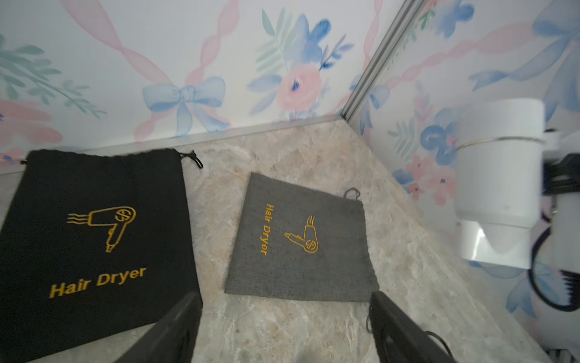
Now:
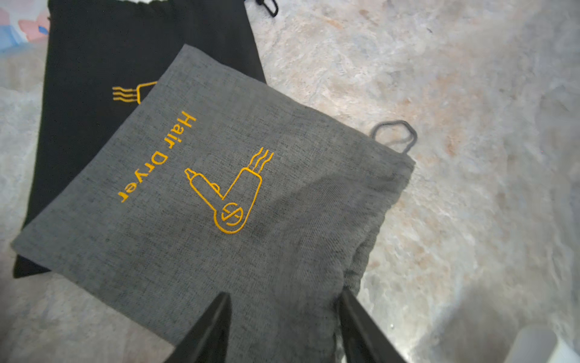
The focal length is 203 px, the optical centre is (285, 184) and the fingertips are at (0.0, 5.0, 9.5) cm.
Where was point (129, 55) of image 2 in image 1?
[88, 190]
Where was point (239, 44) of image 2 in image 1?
[174, 190]
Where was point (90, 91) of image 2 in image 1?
[48, 217]
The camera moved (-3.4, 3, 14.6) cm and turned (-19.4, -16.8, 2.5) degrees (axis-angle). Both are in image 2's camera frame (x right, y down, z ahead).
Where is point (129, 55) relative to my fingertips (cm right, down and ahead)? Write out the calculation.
Same point in image 1: (88, 190)
Lens distortion: small, but non-square pixels can throw off triangulation
Estimated depth ≈ 20.5 cm
Right of the camera ≈ -15.8 cm
Down from the camera ≈ -12.2 cm
From the fingertips = (right, down, depth) - fingertips = (-15.8, -12.2, 20.5) - (0.0, 5.0, 9.5) = (-15.8, -17.2, 11.0) cm
Is that point where the fingertips would close? no
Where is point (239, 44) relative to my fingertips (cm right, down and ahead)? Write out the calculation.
Same point in image 1: (174, 190)
Lens distortion: small, but non-square pixels can throw off triangulation
Estimated depth ≈ 20.5 cm
Right of the camera ≈ -4.7 cm
Down from the camera ≈ -13.3 cm
From the fingertips = (right, down, depth) - fingertips = (-4.7, -13.3, 20.5) - (0.0, 5.0, 9.5) = (-4.7, -18.3, 11.0) cm
Is that point where the fingertips would close? no
